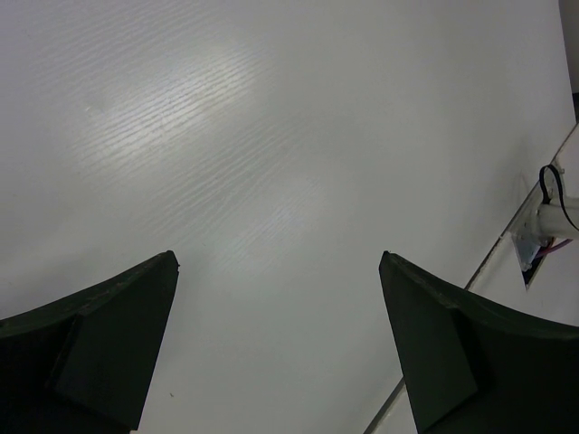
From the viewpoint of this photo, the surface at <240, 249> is 276 mm away.
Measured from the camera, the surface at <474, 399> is 74 mm away.
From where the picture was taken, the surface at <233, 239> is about 273 mm away.
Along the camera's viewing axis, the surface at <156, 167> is 236 mm out.
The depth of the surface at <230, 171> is 267 mm.
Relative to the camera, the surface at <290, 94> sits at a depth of 293 mm.
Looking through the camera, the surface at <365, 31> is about 336 mm away.
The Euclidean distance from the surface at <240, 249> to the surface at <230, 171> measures 60 mm.
